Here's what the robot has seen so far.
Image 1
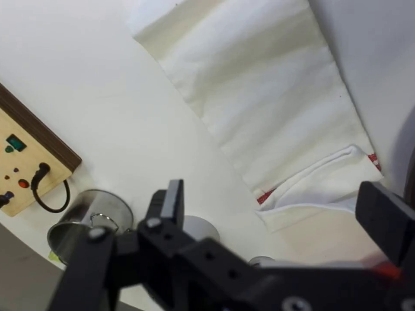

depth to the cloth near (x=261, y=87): 31.9 centimeters
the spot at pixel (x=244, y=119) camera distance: 33.8 centimeters
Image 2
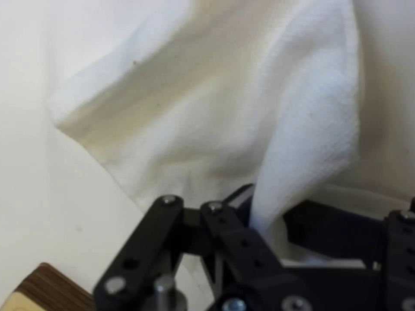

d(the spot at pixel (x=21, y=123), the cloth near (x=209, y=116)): 11.3 centimeters
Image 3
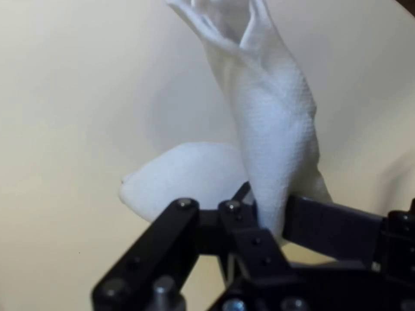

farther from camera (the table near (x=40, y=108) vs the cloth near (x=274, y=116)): the table
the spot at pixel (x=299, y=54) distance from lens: 31.8 centimeters
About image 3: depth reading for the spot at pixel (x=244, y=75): 14.3 centimeters
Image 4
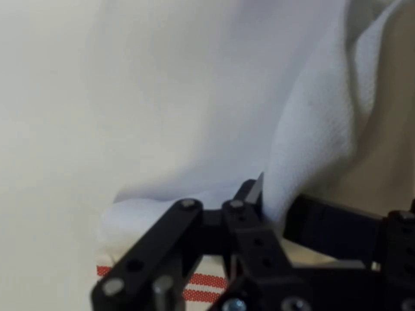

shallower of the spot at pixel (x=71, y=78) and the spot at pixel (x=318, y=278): the spot at pixel (x=318, y=278)
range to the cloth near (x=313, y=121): 13.5 centimeters
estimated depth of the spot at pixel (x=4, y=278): 25.7 centimeters
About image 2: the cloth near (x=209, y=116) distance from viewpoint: 15.5 centimeters
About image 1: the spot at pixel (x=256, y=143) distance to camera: 34.9 centimeters
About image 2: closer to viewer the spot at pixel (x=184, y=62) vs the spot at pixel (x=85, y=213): the spot at pixel (x=184, y=62)
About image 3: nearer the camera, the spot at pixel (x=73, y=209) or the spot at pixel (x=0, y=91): the spot at pixel (x=0, y=91)
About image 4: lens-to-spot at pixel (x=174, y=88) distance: 18.8 centimeters
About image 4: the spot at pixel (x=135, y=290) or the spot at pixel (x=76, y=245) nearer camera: the spot at pixel (x=135, y=290)
